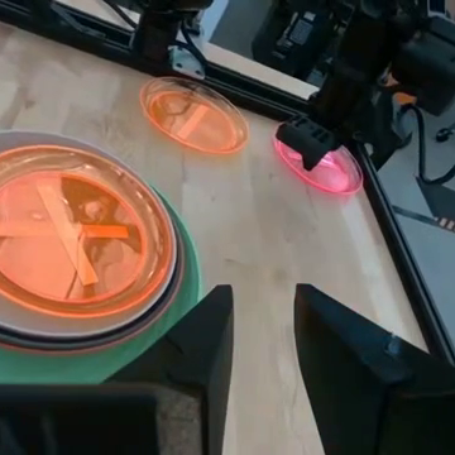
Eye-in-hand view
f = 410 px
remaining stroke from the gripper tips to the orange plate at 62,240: 7.3 inches
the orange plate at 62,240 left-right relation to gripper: Left
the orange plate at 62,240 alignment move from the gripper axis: 5.1 inches to the left, 2.3 inches down
